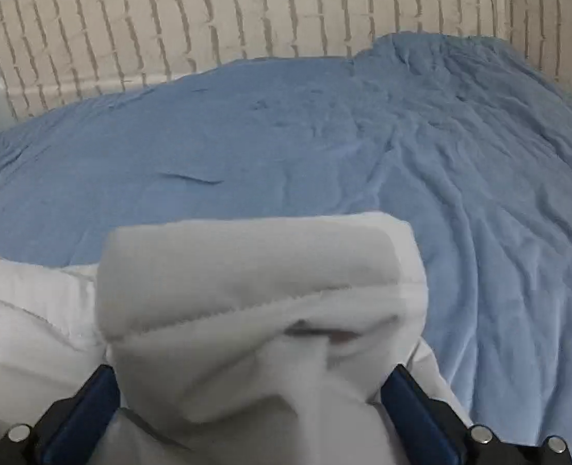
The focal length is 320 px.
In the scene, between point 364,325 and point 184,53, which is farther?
point 184,53

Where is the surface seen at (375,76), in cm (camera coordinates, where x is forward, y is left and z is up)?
(63.4, -20.5, 35.0)

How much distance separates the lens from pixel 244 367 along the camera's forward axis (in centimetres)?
8.1

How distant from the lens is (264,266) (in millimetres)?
84

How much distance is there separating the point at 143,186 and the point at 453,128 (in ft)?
1.469

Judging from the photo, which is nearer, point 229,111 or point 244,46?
point 229,111

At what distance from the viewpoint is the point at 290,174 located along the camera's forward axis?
344mm

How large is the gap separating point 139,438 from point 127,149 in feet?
1.596

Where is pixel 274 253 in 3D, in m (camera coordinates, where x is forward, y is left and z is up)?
(0.085, 0.003, -0.006)

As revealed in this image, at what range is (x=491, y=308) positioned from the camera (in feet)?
0.631

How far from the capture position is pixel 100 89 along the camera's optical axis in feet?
2.849

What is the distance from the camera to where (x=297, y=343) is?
83mm

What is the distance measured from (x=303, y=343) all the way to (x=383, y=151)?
1.087 ft

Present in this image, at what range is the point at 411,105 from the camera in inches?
19.72

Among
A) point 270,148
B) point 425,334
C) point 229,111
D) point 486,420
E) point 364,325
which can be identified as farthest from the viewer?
point 229,111

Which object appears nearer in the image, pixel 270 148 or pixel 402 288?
pixel 402 288

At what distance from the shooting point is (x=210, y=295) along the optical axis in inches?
3.22

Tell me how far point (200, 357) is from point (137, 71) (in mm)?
1055

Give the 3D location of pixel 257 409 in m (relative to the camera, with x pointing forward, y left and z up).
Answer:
(0.077, 0.007, -0.048)

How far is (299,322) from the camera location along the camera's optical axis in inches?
3.20

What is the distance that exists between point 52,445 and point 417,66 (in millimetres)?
851

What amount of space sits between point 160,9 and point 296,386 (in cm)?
104.5

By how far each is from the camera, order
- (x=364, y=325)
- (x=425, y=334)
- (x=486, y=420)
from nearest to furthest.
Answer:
(x=364, y=325)
(x=486, y=420)
(x=425, y=334)
